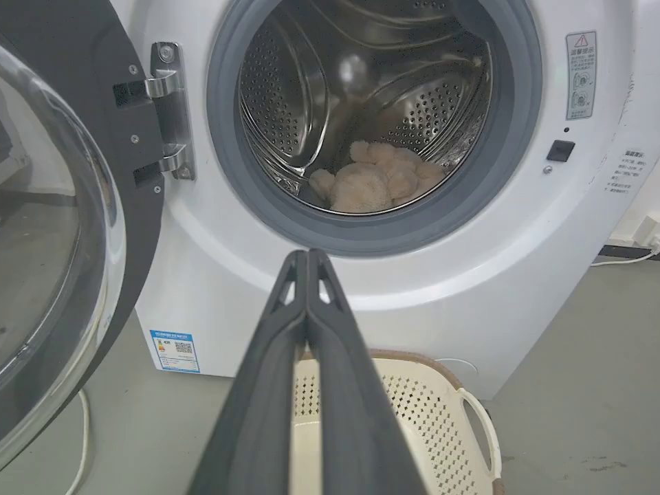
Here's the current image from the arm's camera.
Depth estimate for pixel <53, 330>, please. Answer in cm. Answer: Approximately 26.1 centimeters.
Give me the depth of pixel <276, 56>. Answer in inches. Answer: Approximately 24.5 inches.
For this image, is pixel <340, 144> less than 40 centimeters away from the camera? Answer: No.
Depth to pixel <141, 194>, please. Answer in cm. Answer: Approximately 31.5 centimeters.
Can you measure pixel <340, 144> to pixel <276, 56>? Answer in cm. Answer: Approximately 21.7 centimeters.
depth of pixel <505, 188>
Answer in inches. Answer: Approximately 15.5 inches.
